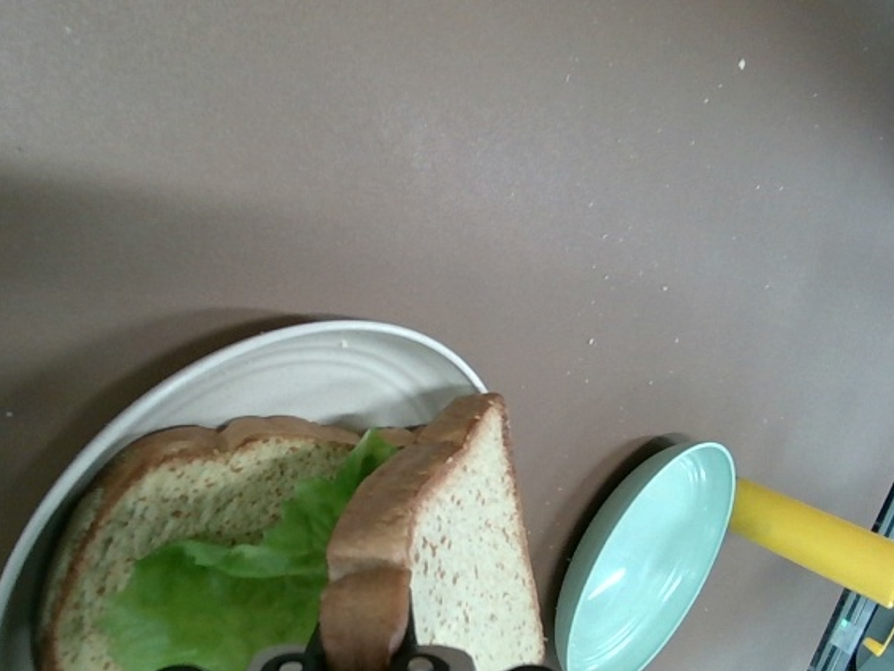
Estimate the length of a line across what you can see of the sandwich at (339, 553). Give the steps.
Actual span ≈ 15.1 cm
Edges: (45, 584), (524, 534)
Span in the image = sqrt((524 - 45)^2 + (584 - 534)^2) = 482 px
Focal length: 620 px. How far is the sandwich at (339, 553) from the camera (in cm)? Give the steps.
Depth = focal length * actual span / span in the image = 620 * 15.1 / 482 = 19.4 cm
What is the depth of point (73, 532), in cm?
17.3
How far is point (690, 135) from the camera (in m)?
0.340
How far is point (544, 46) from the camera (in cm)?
25.0
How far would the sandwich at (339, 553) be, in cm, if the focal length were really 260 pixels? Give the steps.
Depth = focal length * actual span / span in the image = 260 * 15.1 / 482 = 8.1 cm
